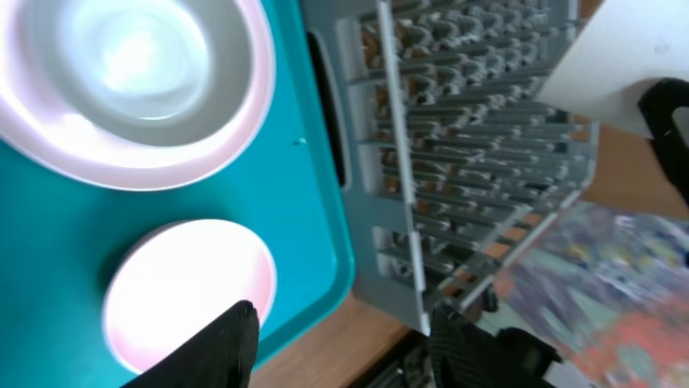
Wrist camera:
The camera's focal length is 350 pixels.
Query: Pick the farther one: point 22,100 or point 141,72.
Result: Point 141,72
Query: please estimate depth for point 614,59
(Unit: inches)
Result: 6.8 inches
Query: What is the depth value of point 287,25, in inches?
Result: 11.9 inches
